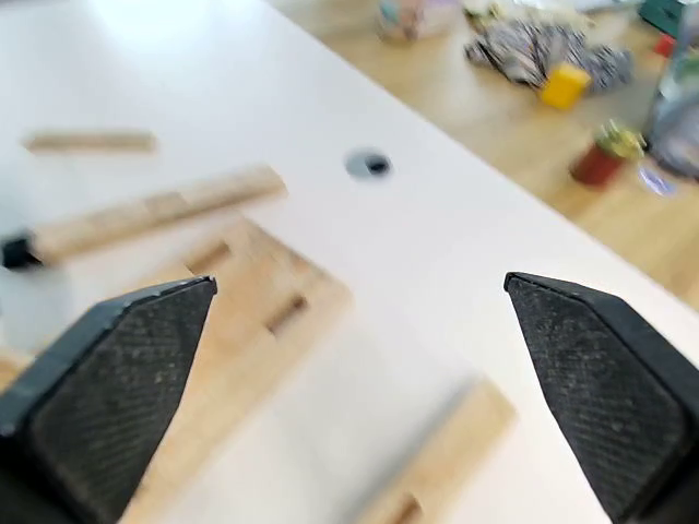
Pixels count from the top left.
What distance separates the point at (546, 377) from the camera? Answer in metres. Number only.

0.081

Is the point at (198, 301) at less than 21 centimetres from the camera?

Yes

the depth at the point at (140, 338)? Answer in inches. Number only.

2.6

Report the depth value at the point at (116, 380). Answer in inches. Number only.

2.4

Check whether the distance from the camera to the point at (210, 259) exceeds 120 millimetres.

Yes

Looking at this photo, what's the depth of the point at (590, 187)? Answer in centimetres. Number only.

42.8

